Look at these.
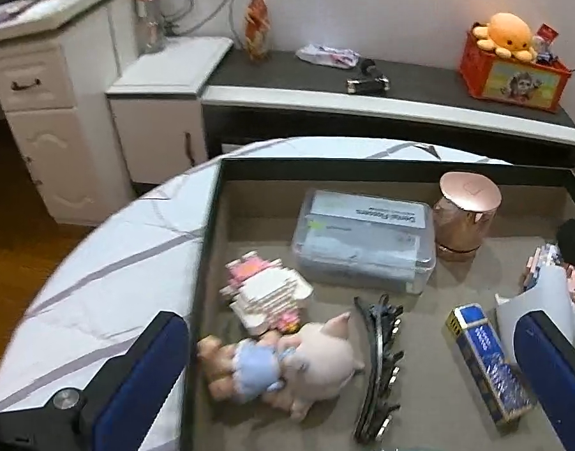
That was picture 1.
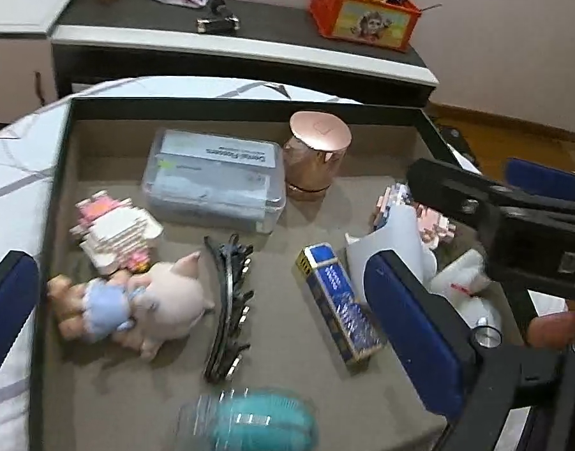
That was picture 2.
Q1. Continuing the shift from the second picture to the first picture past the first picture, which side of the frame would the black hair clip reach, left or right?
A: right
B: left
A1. A

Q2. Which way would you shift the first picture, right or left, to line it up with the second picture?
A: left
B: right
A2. A

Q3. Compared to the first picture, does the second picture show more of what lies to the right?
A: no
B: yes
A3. B

